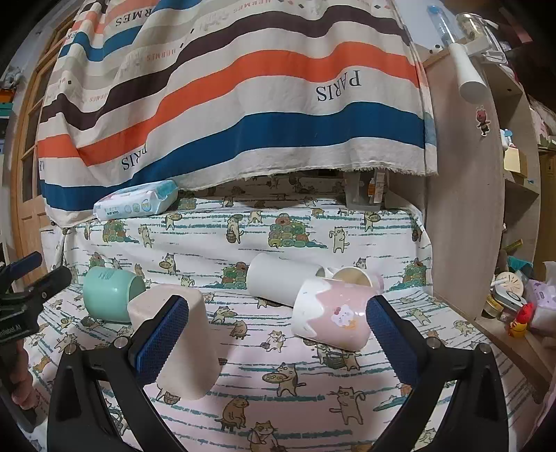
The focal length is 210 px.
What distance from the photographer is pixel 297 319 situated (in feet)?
0.758

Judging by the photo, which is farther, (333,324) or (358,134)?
(358,134)

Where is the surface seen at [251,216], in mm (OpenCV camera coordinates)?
(-49, -33, 388)

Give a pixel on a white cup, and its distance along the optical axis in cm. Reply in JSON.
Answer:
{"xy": [283, 282], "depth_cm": 32.2}

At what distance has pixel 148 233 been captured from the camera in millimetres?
386

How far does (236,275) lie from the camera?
419mm

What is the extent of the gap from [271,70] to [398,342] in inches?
16.49

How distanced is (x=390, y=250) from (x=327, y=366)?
0.294 metres

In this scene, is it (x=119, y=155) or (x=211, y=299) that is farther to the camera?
(x=119, y=155)

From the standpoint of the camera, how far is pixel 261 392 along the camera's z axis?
6.86 inches

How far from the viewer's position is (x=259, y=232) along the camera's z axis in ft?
1.283

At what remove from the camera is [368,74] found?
269mm

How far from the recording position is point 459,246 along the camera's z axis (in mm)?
283

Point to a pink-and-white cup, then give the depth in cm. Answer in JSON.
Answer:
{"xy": [334, 318], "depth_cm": 21.4}

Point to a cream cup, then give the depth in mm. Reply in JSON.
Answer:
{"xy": [353, 276], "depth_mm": 318}

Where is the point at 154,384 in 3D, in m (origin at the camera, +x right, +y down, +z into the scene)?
(-0.136, 0.165, 0.162)

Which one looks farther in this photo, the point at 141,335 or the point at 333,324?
the point at 333,324

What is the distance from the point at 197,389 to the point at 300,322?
137 mm

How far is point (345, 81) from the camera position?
0.292 meters

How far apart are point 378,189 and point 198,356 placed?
0.394m
